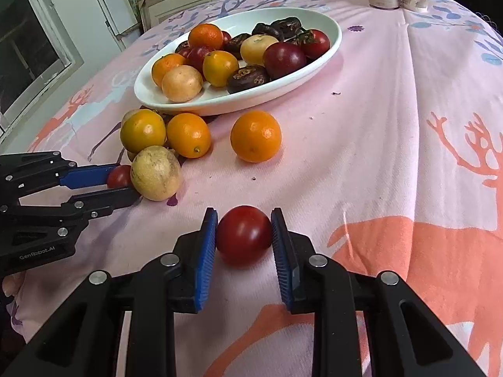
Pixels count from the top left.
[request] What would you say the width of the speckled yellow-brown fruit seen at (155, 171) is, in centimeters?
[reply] Around 3.7 centimeters across.
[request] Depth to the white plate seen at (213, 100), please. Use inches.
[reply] Looks like 7.2 inches.
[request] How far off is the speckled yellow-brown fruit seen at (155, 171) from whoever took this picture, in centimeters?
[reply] About 15.1 centimeters.
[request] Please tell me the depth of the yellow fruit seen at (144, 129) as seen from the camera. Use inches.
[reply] Close to 6.5 inches.
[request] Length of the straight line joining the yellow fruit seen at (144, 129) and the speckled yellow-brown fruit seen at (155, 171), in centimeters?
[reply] Around 3.6 centimeters.
